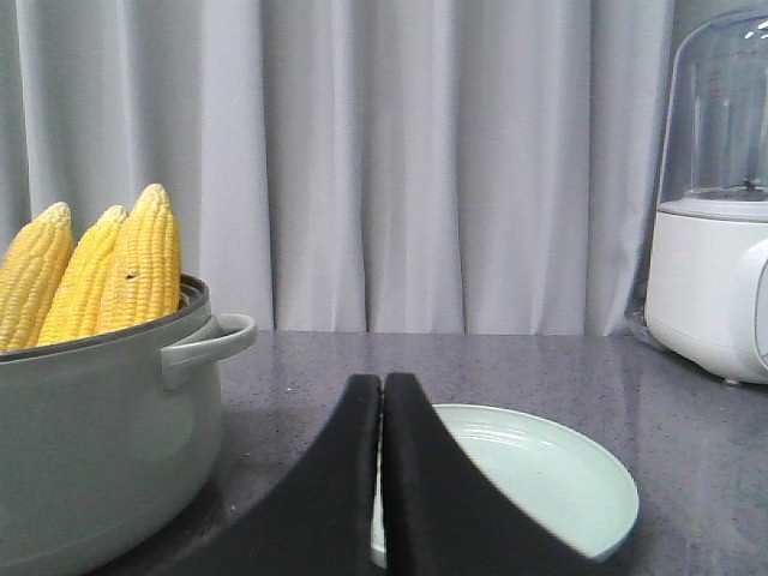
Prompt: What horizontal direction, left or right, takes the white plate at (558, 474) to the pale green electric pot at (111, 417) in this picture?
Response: left

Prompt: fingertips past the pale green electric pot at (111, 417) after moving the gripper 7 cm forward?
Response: no

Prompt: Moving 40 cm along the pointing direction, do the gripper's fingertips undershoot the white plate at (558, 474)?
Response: no

